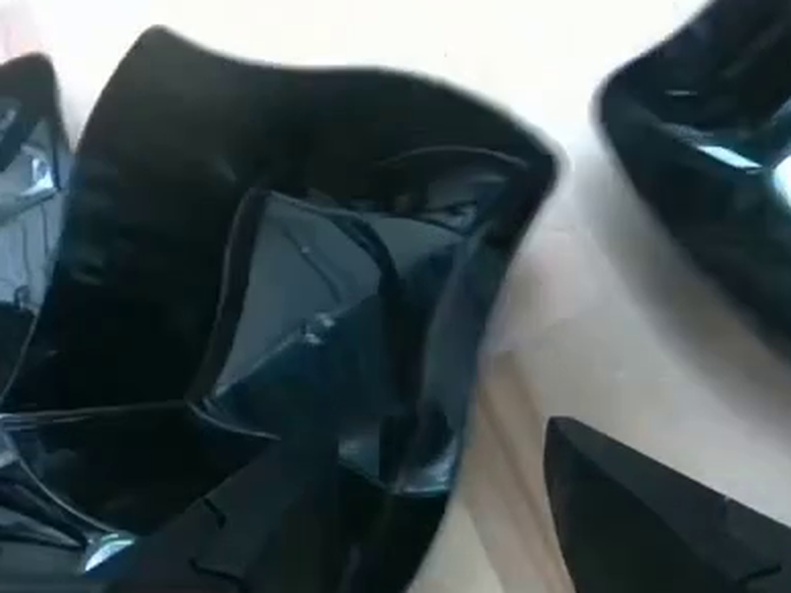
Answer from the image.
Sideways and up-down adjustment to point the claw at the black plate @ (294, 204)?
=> 2.8 centimeters to the left and 3.2 centimeters up.
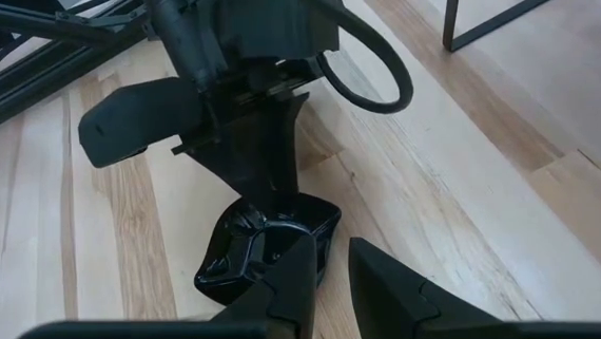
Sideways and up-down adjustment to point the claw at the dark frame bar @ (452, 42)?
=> 11.6 centimeters to the right and 7.1 centimeters up.
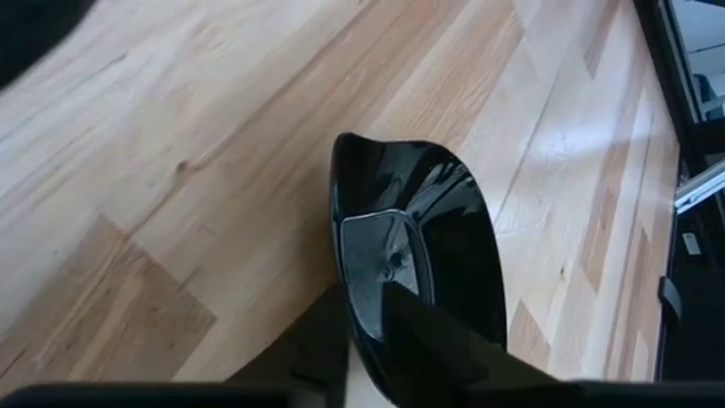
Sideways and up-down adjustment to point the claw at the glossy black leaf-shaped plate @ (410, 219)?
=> 1.8 centimeters to the right and 0.9 centimeters up.
